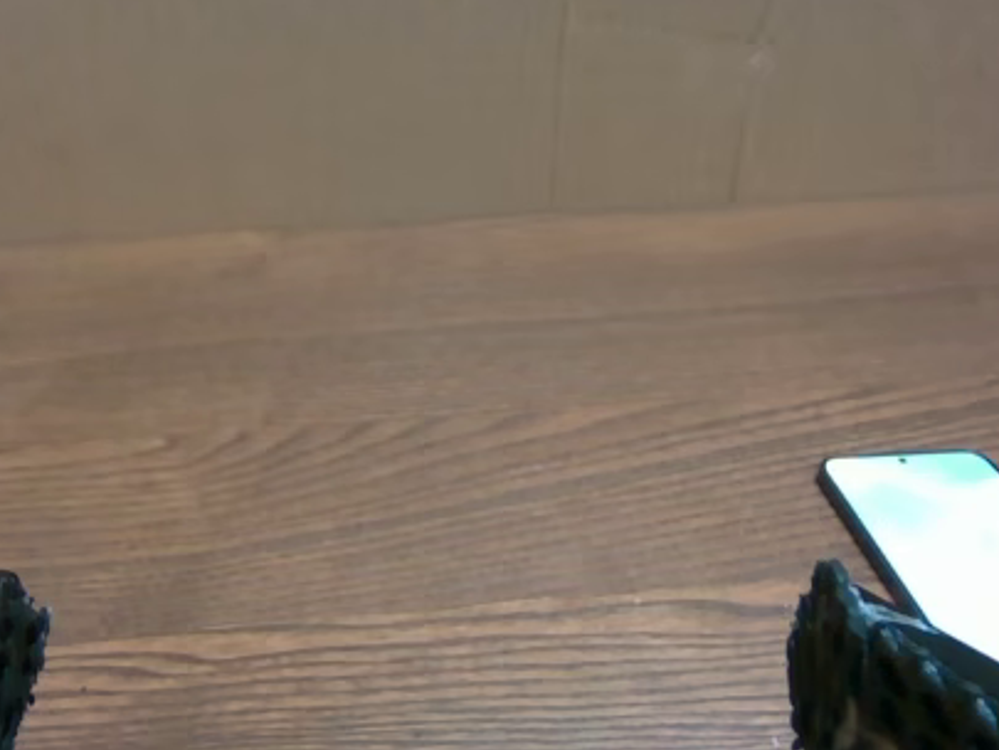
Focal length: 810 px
The phone — how far ahead of the fingertips along the approach axis in centimetres?
15.8 centimetres.
Should the TCP slide left or right to align with the phone?
Right.
